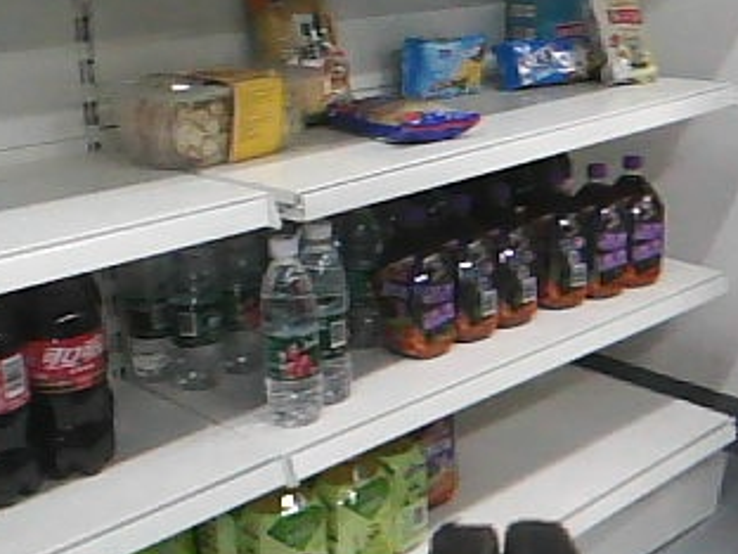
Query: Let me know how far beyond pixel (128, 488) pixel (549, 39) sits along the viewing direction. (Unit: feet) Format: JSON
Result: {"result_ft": 1.9}
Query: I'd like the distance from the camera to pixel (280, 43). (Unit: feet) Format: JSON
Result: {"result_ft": 5.0}
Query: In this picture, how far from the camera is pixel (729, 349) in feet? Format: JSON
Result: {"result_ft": 6.9}
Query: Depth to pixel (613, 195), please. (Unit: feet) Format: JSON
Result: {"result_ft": 5.7}
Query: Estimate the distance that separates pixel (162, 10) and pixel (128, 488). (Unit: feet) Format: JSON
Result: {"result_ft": 1.9}
